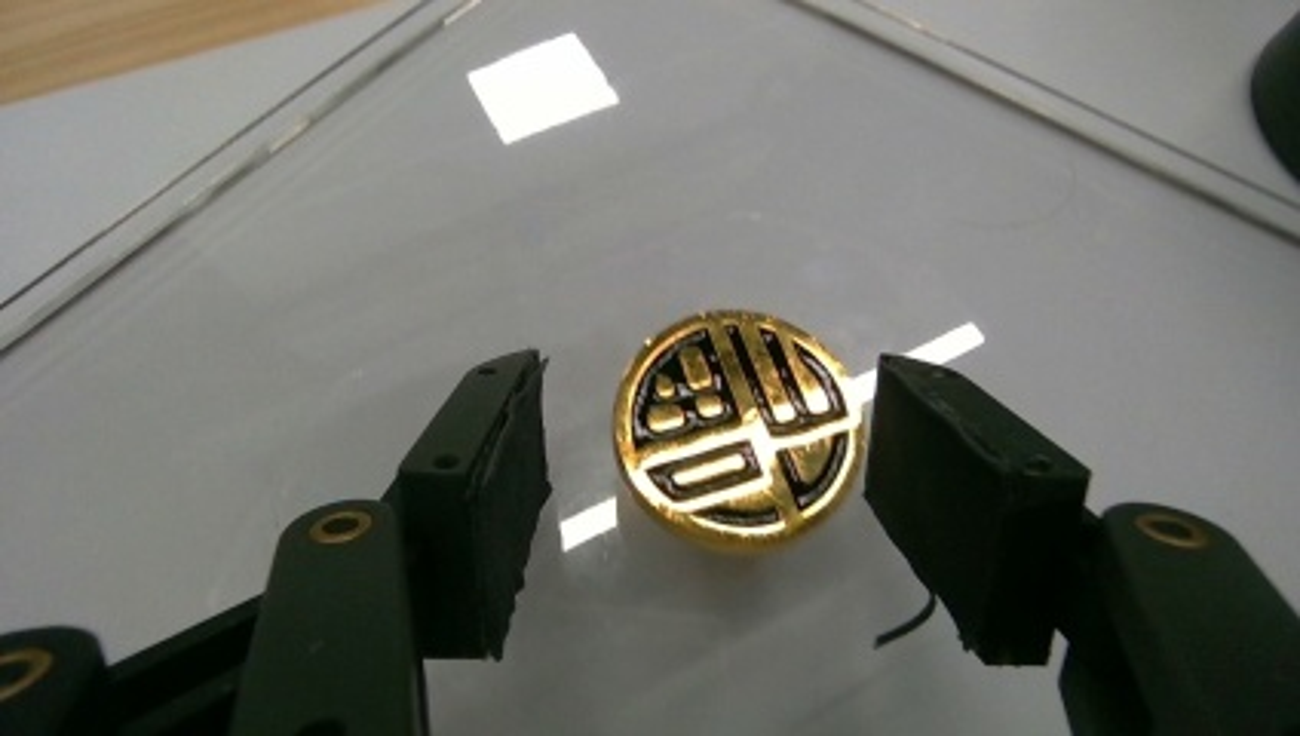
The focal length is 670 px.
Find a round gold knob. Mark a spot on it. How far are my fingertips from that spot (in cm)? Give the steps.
Where the fingertips would meet: pixel (707, 412), depth ≈ 11.4 cm
Round gold knob: pixel (740, 421), depth ≈ 9.0 cm
Ahead = object depth − fingertip depth = 9.0 − 11.4 = -2.4 cm
Right of the fingertips ≈ 0.3 cm
Down from the fingertips ≈ 0.0 cm
Straight-line distance = √(ahead² + right² + down²) = √((-2.4)² + 0.3² + 0.0²) = 2.4 cm
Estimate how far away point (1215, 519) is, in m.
0.122
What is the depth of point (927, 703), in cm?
10.9
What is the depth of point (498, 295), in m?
0.141
